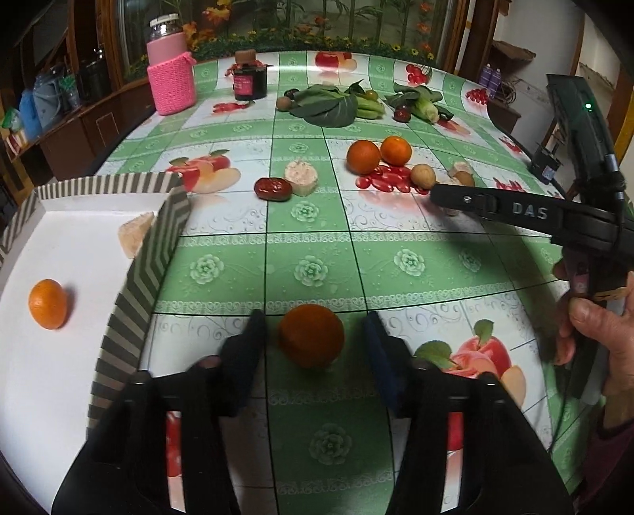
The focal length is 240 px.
Does point [325, 228] appear deeper in the image than point [155, 134]? (Y/N)
N
From the camera, how far is point [252, 392], in inches? Tell me briefly.
4.1 inches.
What's the camera's distance to point [269, 407], in inches? Tell me briefly.
Close to 3.9 inches.
Estimate depth: point [480, 94]. Give it in inches. Tell me briefly.
16.6 inches or so.
Depth check: is point [313, 309] in front of point [456, 98] from the camera's point of view? (Y/N)
Y
How far apart are point [313, 309] and point [269, 407] in real space, point to point, in inches? Tell me briefly.
About 2.1 inches apart.
How far is point [456, 98] to point [252, 392], in inches? Tell me briefly.
Looks like 27.3 inches.
